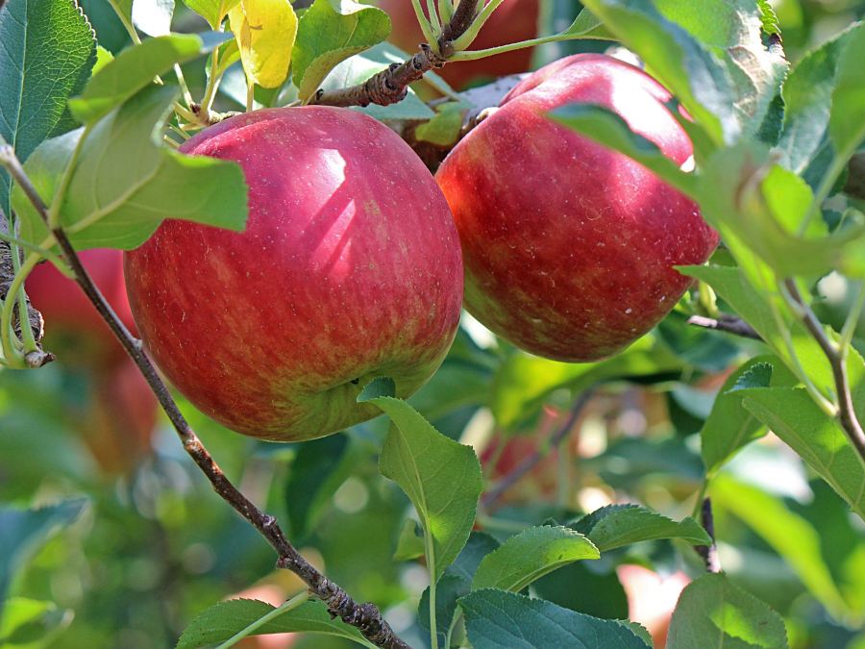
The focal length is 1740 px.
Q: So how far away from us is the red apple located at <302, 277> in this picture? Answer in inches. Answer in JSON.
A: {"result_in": 17}
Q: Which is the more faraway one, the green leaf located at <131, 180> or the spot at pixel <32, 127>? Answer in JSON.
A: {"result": "spot at pixel <32, 127>"}
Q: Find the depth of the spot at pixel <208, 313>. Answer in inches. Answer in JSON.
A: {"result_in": 17}
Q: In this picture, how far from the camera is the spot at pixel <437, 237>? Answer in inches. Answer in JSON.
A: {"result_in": 17}
